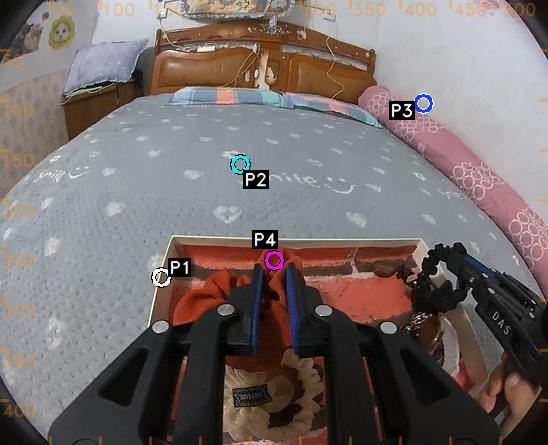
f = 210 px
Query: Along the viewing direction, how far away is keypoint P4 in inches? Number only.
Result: 5.3
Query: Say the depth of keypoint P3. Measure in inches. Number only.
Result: 37.9
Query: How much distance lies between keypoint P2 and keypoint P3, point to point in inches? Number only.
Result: 52.1
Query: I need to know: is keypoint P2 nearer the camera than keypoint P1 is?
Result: Nope.
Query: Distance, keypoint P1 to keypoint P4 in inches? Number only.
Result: 4.1
